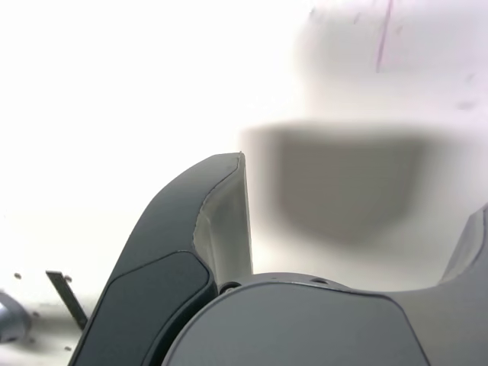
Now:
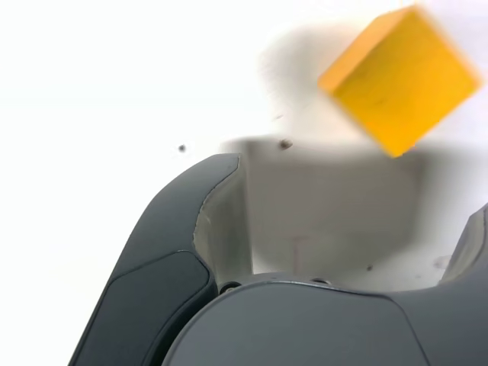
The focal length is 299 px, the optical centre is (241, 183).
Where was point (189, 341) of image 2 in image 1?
on the gripper
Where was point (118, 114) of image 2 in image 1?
out of view
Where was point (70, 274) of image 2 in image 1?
[102, 32]
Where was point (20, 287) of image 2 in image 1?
[47, 60]
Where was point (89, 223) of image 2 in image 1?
out of view
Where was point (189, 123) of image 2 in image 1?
out of view
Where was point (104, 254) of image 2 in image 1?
out of view
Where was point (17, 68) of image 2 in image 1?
out of view
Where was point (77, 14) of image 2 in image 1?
out of view
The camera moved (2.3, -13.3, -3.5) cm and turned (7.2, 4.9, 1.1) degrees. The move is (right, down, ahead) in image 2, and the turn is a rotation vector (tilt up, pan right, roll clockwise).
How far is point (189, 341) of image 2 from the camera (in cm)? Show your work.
In image 1: it moves with the camera, so can't triangulate
Depth ≈ 5.4 cm
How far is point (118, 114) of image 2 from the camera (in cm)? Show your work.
In image 1: out of view, so can't triangulate
Depth ≈ 16.5 cm
